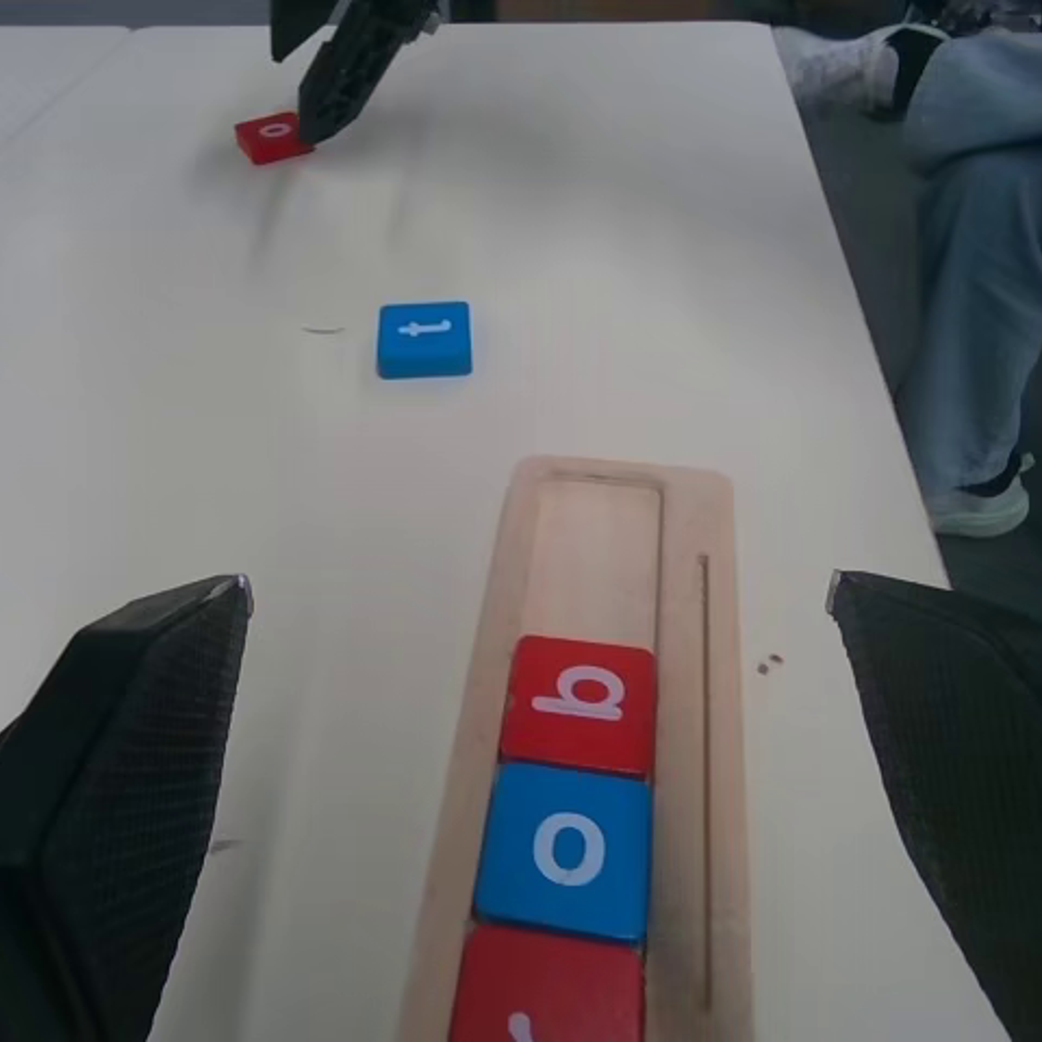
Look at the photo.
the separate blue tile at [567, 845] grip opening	3.1 centimeters
